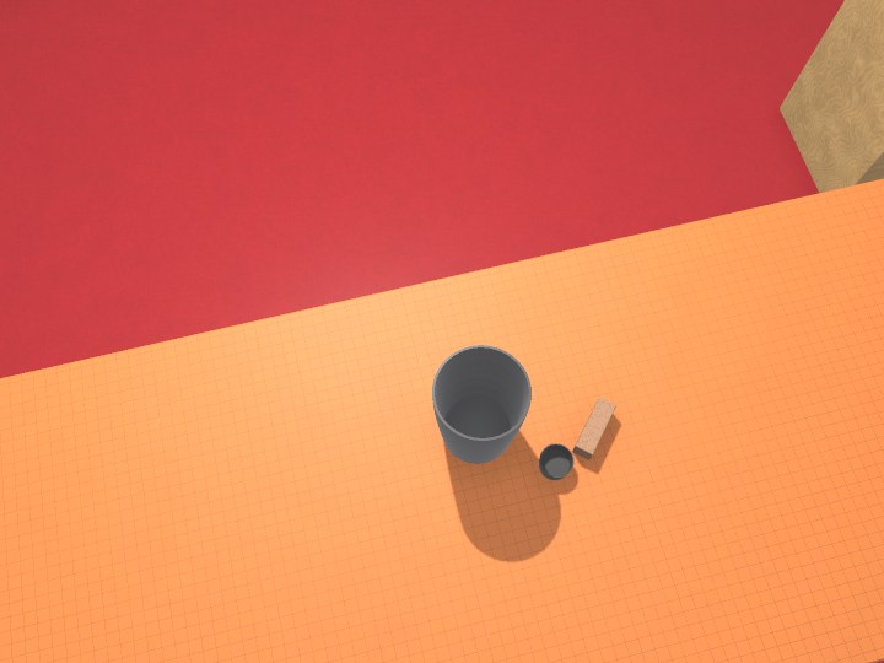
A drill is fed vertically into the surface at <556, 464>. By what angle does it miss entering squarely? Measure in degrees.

About 0 degrees

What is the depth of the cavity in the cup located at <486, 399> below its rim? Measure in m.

About 0.14 m

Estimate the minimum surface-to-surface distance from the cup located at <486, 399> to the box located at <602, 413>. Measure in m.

About 0.07 m

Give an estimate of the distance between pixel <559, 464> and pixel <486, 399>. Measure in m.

About 0.11 m

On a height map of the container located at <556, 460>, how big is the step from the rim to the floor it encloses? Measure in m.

About 0.02 m

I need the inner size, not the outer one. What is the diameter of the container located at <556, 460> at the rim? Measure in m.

About 0.04 m

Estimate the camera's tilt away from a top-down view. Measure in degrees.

About 21 degrees

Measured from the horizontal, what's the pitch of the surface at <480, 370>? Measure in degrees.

About 87 degrees

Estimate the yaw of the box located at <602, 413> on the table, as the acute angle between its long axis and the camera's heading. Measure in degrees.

About 29 degrees

